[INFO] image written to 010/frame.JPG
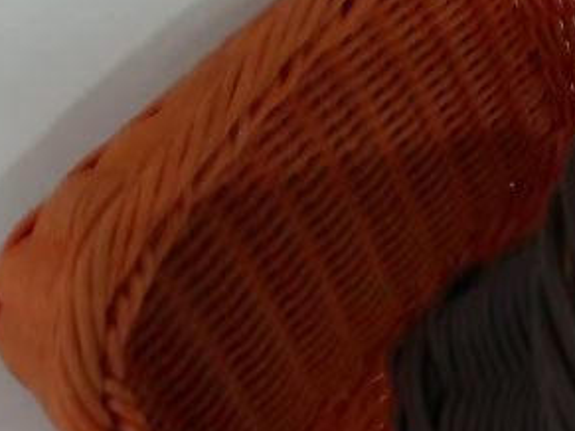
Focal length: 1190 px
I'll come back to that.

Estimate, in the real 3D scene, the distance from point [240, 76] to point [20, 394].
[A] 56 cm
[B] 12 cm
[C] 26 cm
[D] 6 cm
[B] 12 cm
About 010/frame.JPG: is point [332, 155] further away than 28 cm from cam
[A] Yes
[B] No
[A] Yes
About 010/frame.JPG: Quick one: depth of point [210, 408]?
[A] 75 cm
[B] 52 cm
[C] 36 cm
[C] 36 cm
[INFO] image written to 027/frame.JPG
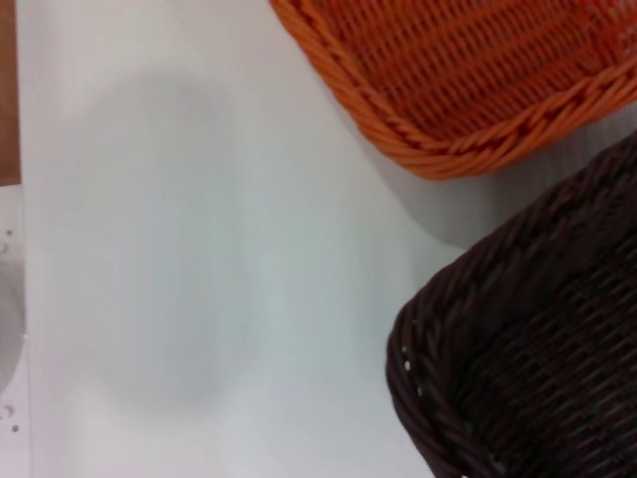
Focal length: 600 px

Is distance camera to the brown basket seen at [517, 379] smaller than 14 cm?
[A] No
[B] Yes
[A] No
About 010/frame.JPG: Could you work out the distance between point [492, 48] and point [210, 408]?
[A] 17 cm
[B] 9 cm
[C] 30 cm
[A] 17 cm
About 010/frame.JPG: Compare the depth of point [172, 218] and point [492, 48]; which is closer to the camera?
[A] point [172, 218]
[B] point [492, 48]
[A] point [172, 218]
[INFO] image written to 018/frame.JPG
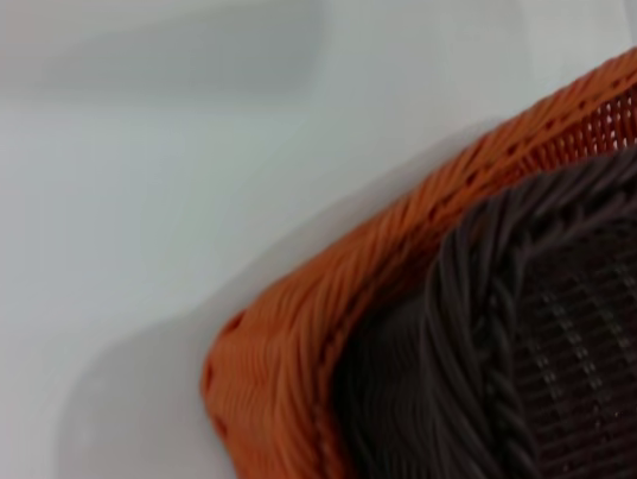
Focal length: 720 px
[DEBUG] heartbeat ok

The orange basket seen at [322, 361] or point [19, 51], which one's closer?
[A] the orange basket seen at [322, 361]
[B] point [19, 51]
[A] the orange basket seen at [322, 361]
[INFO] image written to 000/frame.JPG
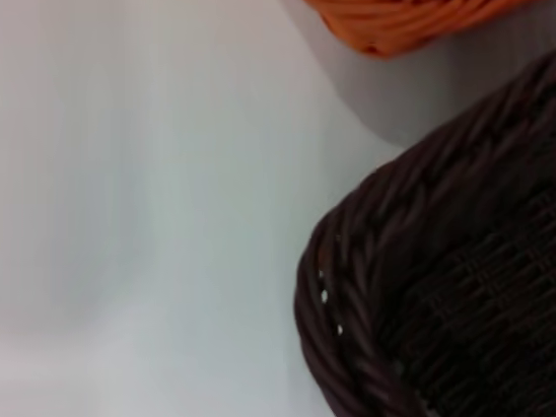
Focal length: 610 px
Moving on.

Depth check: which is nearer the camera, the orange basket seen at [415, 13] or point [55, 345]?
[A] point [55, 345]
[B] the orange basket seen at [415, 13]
[B] the orange basket seen at [415, 13]
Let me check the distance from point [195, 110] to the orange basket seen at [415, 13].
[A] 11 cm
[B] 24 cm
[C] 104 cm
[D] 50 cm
[A] 11 cm
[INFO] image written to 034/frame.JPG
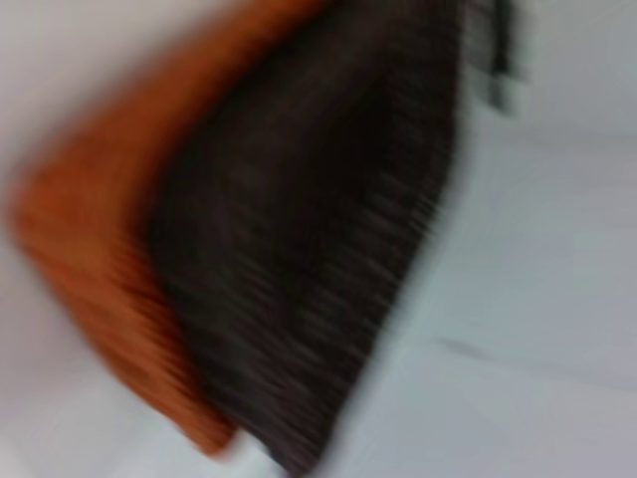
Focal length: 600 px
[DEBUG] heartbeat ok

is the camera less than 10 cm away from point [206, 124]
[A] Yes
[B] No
[B] No
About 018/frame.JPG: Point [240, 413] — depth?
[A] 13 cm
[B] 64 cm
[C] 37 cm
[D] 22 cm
[D] 22 cm
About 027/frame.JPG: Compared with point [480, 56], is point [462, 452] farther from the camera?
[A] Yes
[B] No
[B] No
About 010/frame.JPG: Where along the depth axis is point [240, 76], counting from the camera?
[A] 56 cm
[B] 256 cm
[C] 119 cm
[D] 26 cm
[D] 26 cm
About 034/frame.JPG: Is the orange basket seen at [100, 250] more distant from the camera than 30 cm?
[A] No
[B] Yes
[A] No
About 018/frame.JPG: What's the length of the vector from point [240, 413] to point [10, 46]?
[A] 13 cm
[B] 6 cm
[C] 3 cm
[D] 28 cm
[A] 13 cm
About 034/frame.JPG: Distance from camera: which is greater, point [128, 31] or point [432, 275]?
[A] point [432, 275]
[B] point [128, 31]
[A] point [432, 275]
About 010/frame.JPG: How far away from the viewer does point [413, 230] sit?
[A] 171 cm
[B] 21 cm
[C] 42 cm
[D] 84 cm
[C] 42 cm
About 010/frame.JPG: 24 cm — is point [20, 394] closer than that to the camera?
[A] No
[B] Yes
[A] No
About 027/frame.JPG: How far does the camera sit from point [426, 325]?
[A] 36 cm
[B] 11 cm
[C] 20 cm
[C] 20 cm
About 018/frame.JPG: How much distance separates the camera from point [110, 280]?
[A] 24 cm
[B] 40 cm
[A] 24 cm
